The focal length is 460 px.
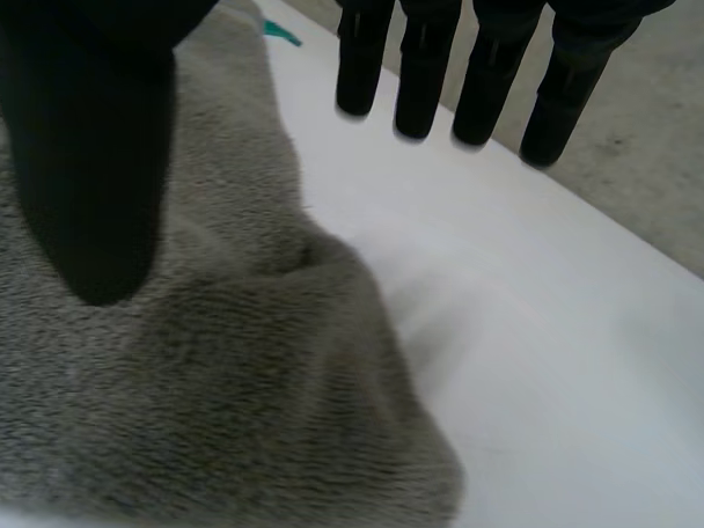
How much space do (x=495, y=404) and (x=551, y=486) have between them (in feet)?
0.145

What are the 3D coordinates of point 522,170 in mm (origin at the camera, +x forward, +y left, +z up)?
(565, -212, 116)

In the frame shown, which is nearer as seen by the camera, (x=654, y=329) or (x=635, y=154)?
(x=654, y=329)

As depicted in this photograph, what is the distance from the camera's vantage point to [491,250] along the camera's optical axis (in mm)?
360

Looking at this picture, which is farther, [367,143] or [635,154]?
[635,154]

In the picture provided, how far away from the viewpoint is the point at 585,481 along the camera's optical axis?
22.2 centimetres

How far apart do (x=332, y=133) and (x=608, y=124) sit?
358mm

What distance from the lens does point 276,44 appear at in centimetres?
53.7

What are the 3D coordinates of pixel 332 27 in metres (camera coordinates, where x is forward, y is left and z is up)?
(0.712, 0.030, 0.375)

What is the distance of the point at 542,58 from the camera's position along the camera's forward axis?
1.848 ft

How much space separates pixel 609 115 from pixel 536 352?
1.314 feet

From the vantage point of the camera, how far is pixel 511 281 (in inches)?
13.19

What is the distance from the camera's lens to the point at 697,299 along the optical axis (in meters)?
0.474

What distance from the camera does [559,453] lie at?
0.230 meters

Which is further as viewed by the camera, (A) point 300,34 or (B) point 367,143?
(A) point 300,34

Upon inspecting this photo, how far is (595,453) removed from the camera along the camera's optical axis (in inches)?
9.40

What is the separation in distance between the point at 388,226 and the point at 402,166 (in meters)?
0.109
